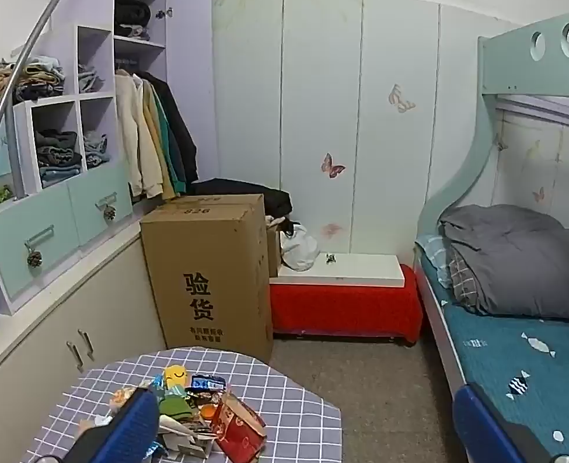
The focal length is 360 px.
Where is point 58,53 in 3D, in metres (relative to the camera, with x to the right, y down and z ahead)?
(-0.827, -0.692, 1.015)

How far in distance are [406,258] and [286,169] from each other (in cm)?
84.9

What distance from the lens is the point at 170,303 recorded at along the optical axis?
145.2 cm

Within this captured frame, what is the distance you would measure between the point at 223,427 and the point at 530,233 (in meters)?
1.597

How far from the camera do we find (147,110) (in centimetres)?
144.4

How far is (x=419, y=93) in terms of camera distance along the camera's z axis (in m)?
1.675

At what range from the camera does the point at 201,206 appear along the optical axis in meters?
1.444

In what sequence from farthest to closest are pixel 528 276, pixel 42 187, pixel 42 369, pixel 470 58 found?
pixel 470 58, pixel 528 276, pixel 42 187, pixel 42 369

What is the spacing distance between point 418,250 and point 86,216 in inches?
65.21

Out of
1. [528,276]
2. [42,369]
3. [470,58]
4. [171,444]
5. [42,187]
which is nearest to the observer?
[171,444]

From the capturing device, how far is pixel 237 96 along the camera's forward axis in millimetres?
1821

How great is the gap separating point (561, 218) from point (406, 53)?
52.44 inches

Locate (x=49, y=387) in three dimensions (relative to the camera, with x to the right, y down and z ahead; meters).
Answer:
(-0.692, 0.417, 0.804)

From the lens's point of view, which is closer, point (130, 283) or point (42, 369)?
point (42, 369)

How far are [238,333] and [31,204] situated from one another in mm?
973

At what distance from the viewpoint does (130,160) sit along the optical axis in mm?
1388

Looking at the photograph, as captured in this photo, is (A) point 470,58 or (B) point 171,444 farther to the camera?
(A) point 470,58

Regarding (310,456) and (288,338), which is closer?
(310,456)

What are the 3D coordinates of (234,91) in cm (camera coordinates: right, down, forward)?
(-27.1, -75.4, 181.6)

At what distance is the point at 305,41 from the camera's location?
1676mm

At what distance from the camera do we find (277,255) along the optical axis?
1.804 m

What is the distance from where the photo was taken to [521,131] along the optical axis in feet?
5.306

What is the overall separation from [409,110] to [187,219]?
4.030 ft
